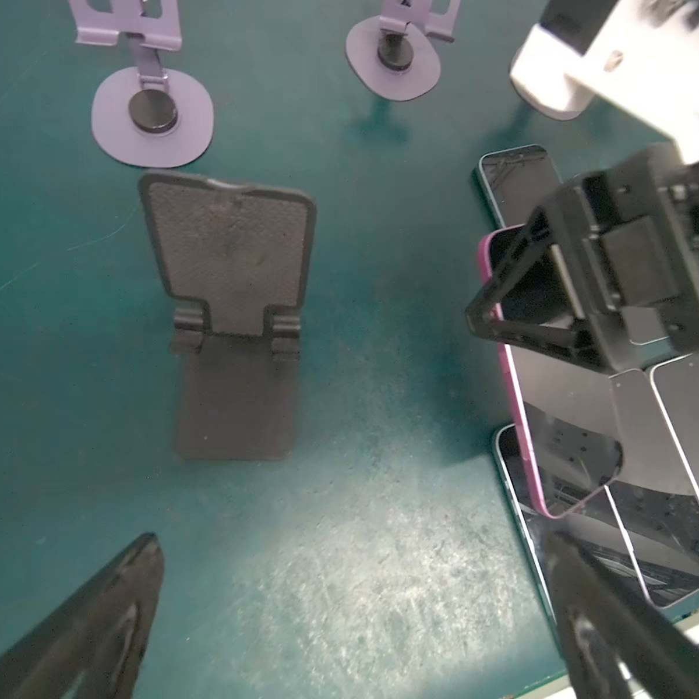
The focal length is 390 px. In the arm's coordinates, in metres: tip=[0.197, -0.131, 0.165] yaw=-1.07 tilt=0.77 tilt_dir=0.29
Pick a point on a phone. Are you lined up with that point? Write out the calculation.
Phone: pixel (555, 435)
Where the gripper would land if lowered straight down: (297, 497)
Error right in the image ≈ 0.128 m
Error up in the image ≈ 0.031 m
Image right, in the arm's axes = (cos(yaw), sin(yaw)) = (cos(-1.07), sin(-1.07)) = (0.480, -0.877)
Image up, in the arm's axes = (-sin(yaw), cos(yaw)) = (0.877, 0.480)
Move = error right × image right + error up × image up = 0.128 × (0.480, -0.877) + 0.031 × (0.877, 0.480) = (0.089, -0.097) m
Goal = tip + move = (0.197, -0.131) + (0.089, -0.097) = (0.286, -0.228) m
Distance to move = √(0.089² + (-0.097)²) = 0.132 m
Lined up (within 0.02 m)? 0.132 ≥ 0.02, so no
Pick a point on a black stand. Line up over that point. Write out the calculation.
Black stand: pixel (231, 314)
Where the gripper would land if lowered straight down: (297, 497)
Error right in the image ≈ -0.041 m
Error up in the image ≈ 0.091 m
Image right, in the arm's axes = (cos(yaw), sin(yaw)) = (cos(-1.07), sin(-1.07)) = (0.480, -0.877)
Image up, in the arm's axes = (-sin(yaw), cos(yaw)) = (0.877, 0.480)
Move = error right × image right + error up × image up = -0.041 × (0.480, -0.877) + 0.091 × (0.877, 0.480) = (0.060, 0.080) m
Goal = tip + move = (0.197, -0.131) + (0.060, 0.080) = (0.257, -0.051) m
Distance to move = √(0.060² + 0.080²) = 0.100 m
Lined up already (within 0.02 m)? 0.100 ≥ 0.02, so no
